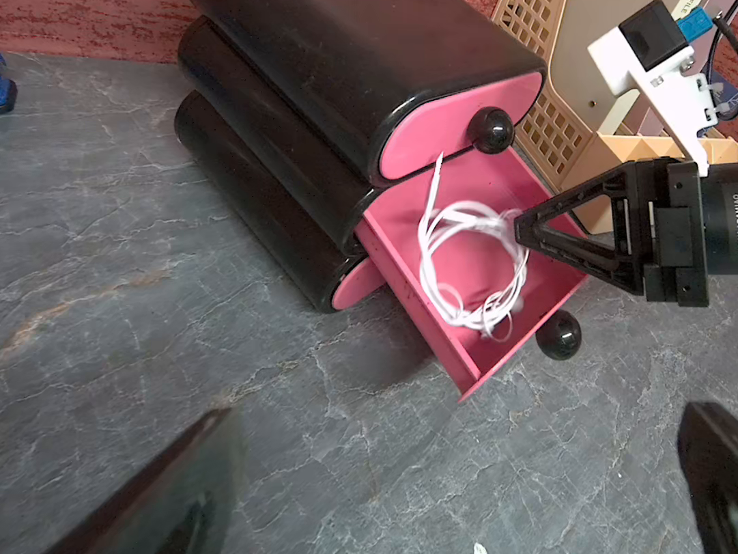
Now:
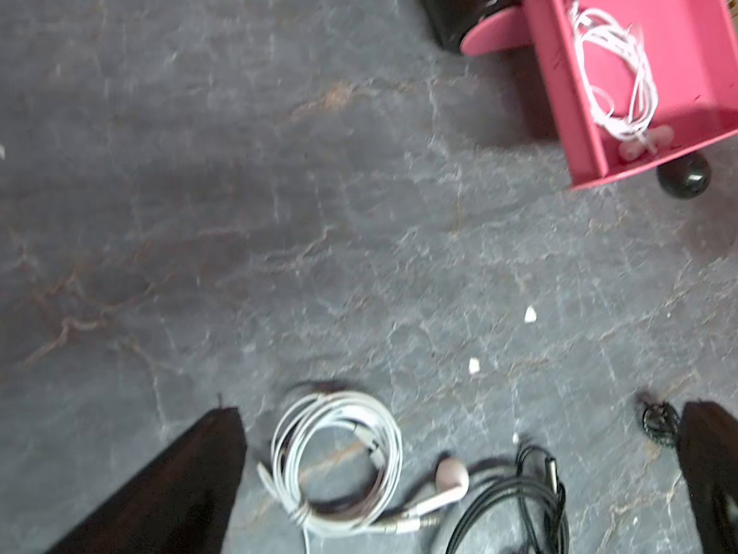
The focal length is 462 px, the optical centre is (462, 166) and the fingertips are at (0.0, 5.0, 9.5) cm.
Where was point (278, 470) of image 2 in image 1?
out of view
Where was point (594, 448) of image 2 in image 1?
out of view
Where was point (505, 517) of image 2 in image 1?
out of view
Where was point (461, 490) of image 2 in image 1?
out of view
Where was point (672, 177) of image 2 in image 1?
[550, 342]
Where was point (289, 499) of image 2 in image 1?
out of view
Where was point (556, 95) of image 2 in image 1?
[418, 320]
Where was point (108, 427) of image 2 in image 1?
out of view
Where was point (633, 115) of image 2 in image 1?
[492, 298]
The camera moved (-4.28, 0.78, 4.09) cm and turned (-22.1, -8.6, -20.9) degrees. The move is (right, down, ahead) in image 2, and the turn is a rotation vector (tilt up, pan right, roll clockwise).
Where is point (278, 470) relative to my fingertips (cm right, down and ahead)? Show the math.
Match in image 1: out of view, so can't triangulate
Depth by eye: about 19.5 cm
Right of the camera: about -7.8 cm
Down from the camera: about 12.0 cm
Offset = (right, down, depth) - fingertips = (-7.8, 12.0, 19.5) - (0.0, 5.0, 9.5) = (-7.8, 7.0, 10.0) cm
Would the fingertips close on that exact spot? no
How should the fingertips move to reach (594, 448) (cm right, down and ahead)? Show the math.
Match in image 1: out of view, so can't triangulate
Depth by eye: about 27.8 cm
Right of the camera: about 8.0 cm
Down from the camera: about 15.9 cm
Offset = (right, down, depth) - fingertips = (8.0, 15.9, 27.8) - (0.0, 5.0, 9.5) = (8.0, 10.9, 18.3) cm
Would the fingertips close on that exact spot? no
